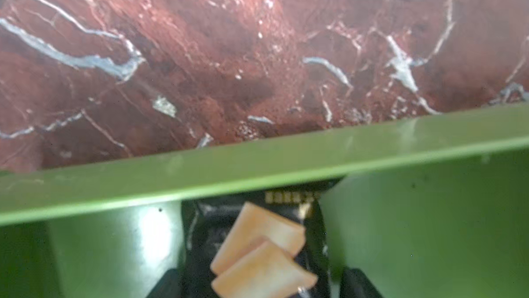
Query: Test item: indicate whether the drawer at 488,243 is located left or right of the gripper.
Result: It's right for the drawer at 488,243.
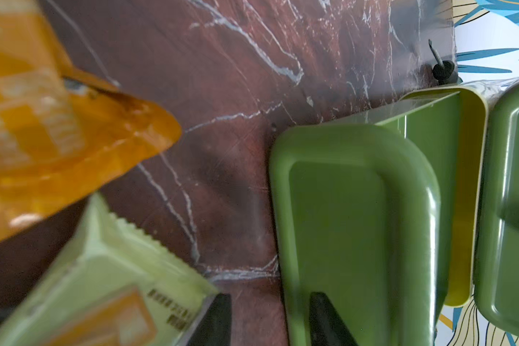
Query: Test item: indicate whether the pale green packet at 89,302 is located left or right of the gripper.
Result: It's left for the pale green packet at 89,302.
